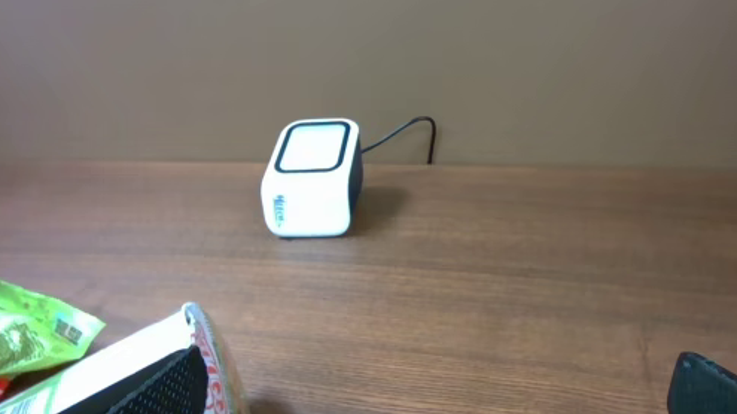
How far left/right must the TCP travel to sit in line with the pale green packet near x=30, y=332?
left by 28.3 cm
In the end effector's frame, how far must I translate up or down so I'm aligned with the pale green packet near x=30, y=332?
down by 15.1 cm
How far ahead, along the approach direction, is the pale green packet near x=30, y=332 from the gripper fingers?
18.8 cm
